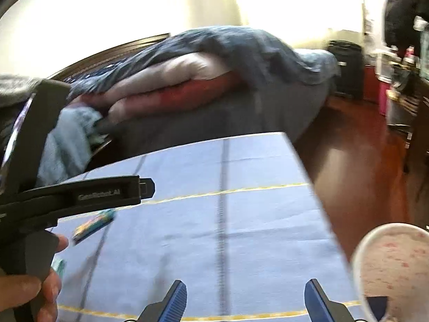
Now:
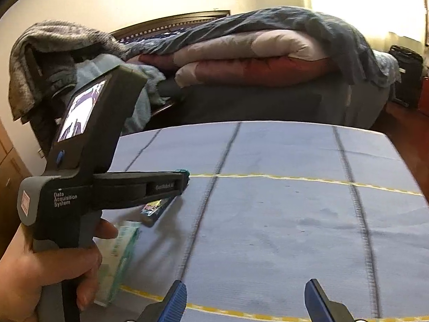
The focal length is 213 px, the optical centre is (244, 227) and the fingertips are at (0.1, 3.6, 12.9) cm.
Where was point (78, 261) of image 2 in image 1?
[21, 287]
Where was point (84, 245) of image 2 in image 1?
[33, 272]
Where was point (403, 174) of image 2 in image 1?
[290, 168]
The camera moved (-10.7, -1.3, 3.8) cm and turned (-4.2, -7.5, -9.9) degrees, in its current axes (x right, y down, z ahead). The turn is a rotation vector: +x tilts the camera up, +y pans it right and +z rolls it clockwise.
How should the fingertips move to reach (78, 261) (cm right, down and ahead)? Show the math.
In image 1: (21, 287)
Lens distortion: too large to triangulate
Depth ≈ 11.1 cm
Right of the camera ≈ -11.3 cm
Down from the camera ≈ 2.3 cm
Offset = (right, down, depth) - fingertips = (-11.3, 2.3, 11.1) - (0.1, 3.6, 12.9) = (-11.4, -1.3, -1.8) cm
Is that point where the fingertips would close? no
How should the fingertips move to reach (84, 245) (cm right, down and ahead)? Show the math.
In image 1: (33, 272)
Lens distortion: significant, but it mostly cancels in the depth
With the camera's turn undone = (33, 272) rotated by (4.2, 7.5, 9.9) degrees = (80, 222)
Shift in y = 222 - 245 = -23 px
Pixels from centre = 222 - 227 = -5 px
Depth = (focal length * move down - pixels from centre * move ahead) / shift = (213 * (-1.3) - (-5) * 3.8) / (-23) = (-276.9 - (-19)) / (-23) = -257.9 / (-23) = 11.2 cm
Right of the camera ≈ -10.6 cm
Down from the camera ≈ 1.2 cm
Offset = (right, down, depth) - fingertips = (-10.6, 1.2, 11.2) - (0.1, 3.6, 12.9) = (-10.7, -2.4, -1.7) cm
Is that point where the fingertips would close? no
